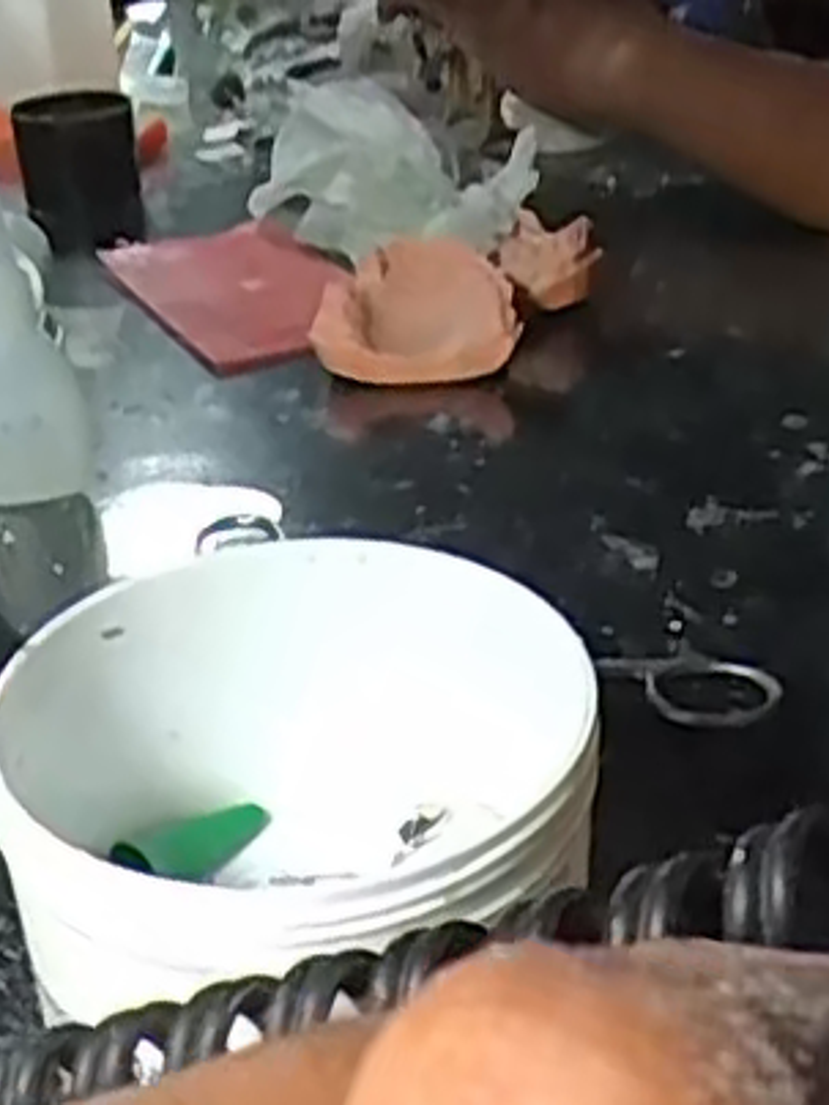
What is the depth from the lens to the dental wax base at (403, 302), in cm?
51.2
